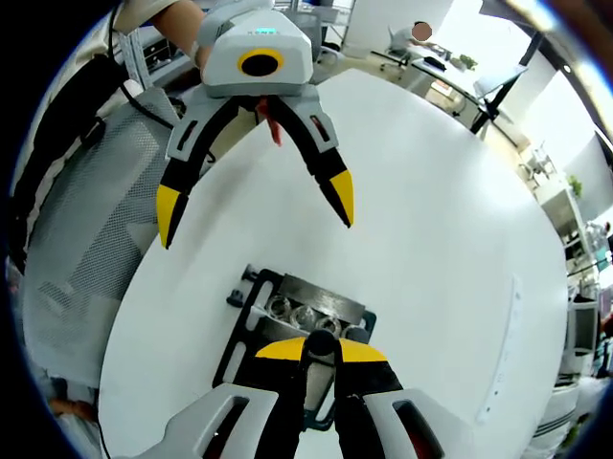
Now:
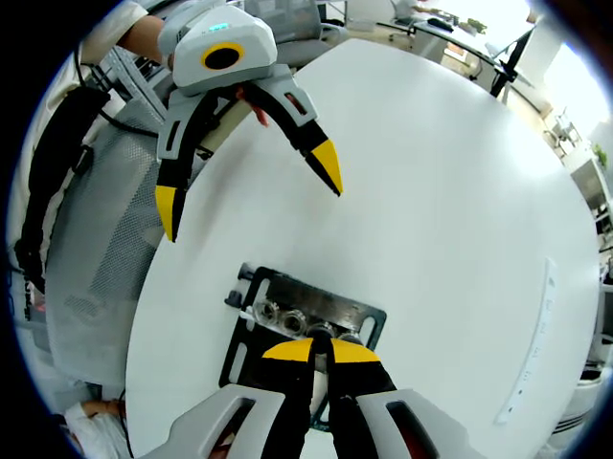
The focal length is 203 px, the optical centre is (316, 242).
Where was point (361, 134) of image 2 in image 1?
[357, 161]
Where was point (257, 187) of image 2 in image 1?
[262, 197]
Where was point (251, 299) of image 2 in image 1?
[252, 299]
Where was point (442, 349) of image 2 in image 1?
[424, 350]
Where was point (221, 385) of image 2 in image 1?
[215, 385]
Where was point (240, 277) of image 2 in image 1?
[244, 278]
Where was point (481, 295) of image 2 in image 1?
[455, 304]
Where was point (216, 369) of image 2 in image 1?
[210, 368]
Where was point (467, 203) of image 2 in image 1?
[444, 226]
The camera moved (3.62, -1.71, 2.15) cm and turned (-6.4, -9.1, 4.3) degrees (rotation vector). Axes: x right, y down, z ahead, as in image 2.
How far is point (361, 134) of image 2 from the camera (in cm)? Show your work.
Match in image 1: (357, 161)
Lens distortion: too large to triangulate
Estimated depth ≈ 24.2 cm
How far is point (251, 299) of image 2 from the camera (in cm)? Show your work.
Match in image 1: (252, 299)
Lens distortion: small
Without the rotation = (252, 299) rotated by (6.4, 9.1, -4.3) degrees = (290, 277)
Parallax in x = 290 - 251 = 39 px
Pixels from centre = 290 - 316 = -26 px
Depth = (focal length · move right - pixels from centre · move ahead) / parallax = (203 · 3.62 - (-26) · 2.15) / 39 = (734.86 - (-55.9)) / 39 = 790.76 / 39 = 20.3 cm
